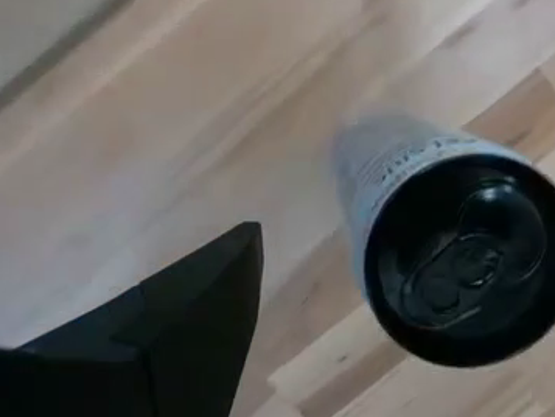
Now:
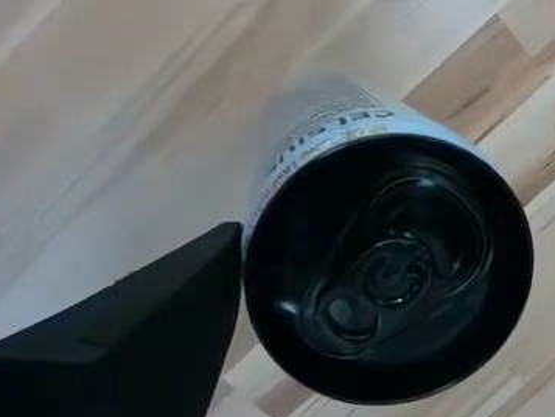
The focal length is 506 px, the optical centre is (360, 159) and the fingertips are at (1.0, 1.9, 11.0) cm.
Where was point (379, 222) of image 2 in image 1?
[465, 220]
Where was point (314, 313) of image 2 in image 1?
[412, 290]
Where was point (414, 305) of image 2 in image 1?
[488, 288]
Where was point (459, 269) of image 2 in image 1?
[524, 261]
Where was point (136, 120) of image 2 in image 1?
[215, 141]
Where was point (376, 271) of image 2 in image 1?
[461, 259]
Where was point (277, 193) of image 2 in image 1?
[394, 193]
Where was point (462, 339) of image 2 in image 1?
[524, 318]
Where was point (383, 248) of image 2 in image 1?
[467, 240]
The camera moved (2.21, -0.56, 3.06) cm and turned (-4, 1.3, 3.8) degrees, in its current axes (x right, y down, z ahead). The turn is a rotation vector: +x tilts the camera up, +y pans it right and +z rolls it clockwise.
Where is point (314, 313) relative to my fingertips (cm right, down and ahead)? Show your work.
Match in image 1: (412, 290)
Lens distortion: small
Corrected for the turn = (412, 290) rotated by (4, -1.3, -3.8) degrees = (407, 249)
Parallax in x = 407 - 314 = 93 px
Pixels from centre = 407 - 360 = 47 px
Depth = (focal length · move right - pixels from centre · move ahead) / parallax = (506 · 2.21 - 47 · 3.06) / 93 = (1118.26 - 143.82) / 93 = 974.44 / 93 = 10.5 cm
Right of the camera = (x - centre x) · depth / focal length = (314 - 360) · 10.5 / 506 = -1.0 cm
Down from the camera = (y - centre y) · depth / focal length = (313 - 159) · 10.5 / 506 = 3.2 cm
Offset = (right, down, depth) - fingertips = (-1.0, 3.2, 10.5) - (1.0, 1.9, 11.0) = (-2.0, 1.3, -0.5) cm
Would the fingertips close on that exact spot? maybe
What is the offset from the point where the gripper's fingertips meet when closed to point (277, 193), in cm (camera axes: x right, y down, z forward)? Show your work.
Match in image 1: (394, 193)
Lens distortion: small
Corrected for the turn = (394, 193) rotated by (4, -1.3, -3.8) degrees = (383, 156)
Parallax in x = 383 - 277 = 106 px
Pixels from centre = 383 - 360 = 23 px
Depth = (focal length · move right - pixels from centre · move ahead) / parallax = (506 · 2.21 - 23 · 3.06) / 106 = (1118.26 - 70.38) / 106 = 1047.88 / 106 = 9.9 cm
Right of the camera = (x - centre x) · depth / focal length = (277 - 360) · 9.9 / 506 = -1.6 cm
Down from the camera = (y - centre y) · depth / focal length = (193 - 159) · 9.9 / 506 = 0.7 cm
Offset = (right, down, depth) - fingertips = (-1.6, 0.7, 9.9) - (1.0, 1.9, 11.0) = (-2.6, -1.2, -1.1) cm
Would the fingertips close on that exact spot? maybe
